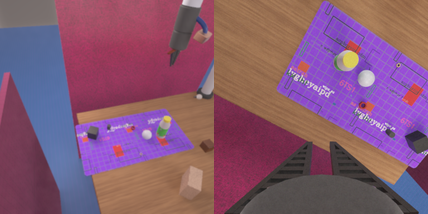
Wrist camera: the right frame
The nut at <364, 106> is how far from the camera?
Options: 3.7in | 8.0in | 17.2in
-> 17.2in
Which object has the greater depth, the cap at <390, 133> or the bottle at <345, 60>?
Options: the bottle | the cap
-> the cap
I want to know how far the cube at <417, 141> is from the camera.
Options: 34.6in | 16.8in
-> 16.8in
